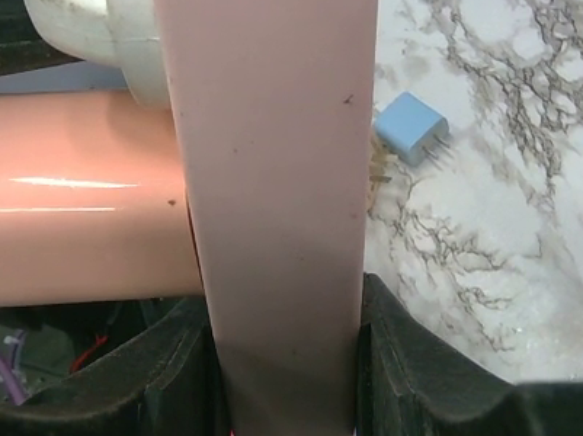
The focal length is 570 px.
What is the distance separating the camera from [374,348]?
99mm

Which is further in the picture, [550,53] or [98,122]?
[550,53]

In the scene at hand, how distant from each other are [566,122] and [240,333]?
1.237ft

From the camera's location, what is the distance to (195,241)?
0.297 feet

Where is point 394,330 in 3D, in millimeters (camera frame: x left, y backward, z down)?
(-18, -100, 20)

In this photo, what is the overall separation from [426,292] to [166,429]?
0.335 meters

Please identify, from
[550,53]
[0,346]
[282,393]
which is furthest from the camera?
[0,346]

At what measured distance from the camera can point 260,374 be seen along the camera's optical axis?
108 mm

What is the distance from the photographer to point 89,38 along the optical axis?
0.294 feet

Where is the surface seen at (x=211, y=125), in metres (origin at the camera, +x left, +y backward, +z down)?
(0.011, -0.078, -0.012)

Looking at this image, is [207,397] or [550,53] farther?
[550,53]

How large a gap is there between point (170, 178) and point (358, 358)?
5.2 centimetres

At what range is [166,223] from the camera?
0.289 ft

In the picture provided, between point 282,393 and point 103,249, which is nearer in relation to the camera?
point 103,249

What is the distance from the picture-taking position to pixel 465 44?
1.557 feet

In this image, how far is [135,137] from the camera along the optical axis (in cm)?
9.5

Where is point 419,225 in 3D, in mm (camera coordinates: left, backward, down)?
(-95, -420, 6)

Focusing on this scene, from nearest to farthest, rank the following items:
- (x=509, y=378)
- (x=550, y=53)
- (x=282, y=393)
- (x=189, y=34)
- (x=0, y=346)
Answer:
(x=189, y=34)
(x=282, y=393)
(x=509, y=378)
(x=550, y=53)
(x=0, y=346)

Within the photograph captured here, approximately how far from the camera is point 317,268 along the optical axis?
93 mm

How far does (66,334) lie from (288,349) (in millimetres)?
465

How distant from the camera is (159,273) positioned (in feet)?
0.313

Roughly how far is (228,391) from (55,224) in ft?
0.153
